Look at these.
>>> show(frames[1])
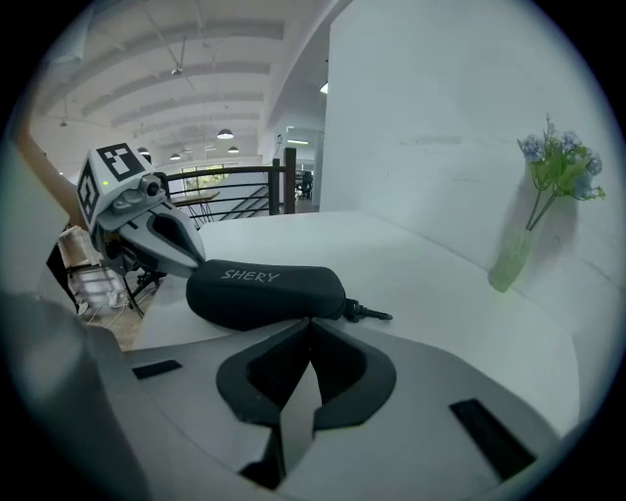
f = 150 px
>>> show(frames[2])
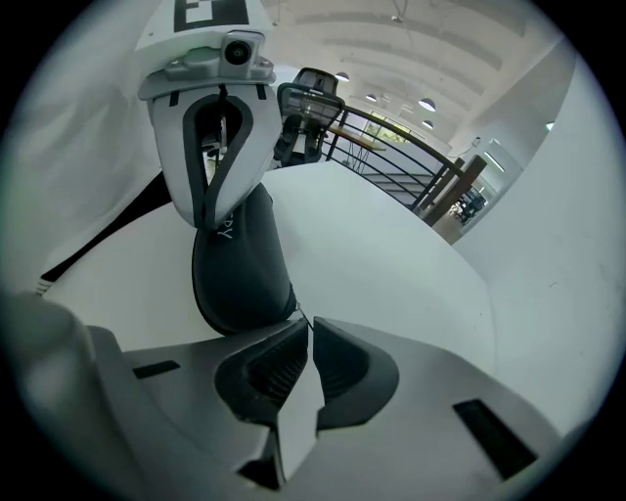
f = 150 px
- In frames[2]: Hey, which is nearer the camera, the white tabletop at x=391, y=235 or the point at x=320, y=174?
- The white tabletop at x=391, y=235.
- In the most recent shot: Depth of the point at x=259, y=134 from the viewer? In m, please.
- Approximately 0.079 m.
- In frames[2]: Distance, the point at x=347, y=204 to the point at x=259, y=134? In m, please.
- Approximately 0.229 m.
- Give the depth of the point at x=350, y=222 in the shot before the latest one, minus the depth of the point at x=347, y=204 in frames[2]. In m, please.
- 0.200 m.
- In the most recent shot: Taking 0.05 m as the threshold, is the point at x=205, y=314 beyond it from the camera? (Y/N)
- Y.
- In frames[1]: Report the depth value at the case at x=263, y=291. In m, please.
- Approximately 0.126 m.
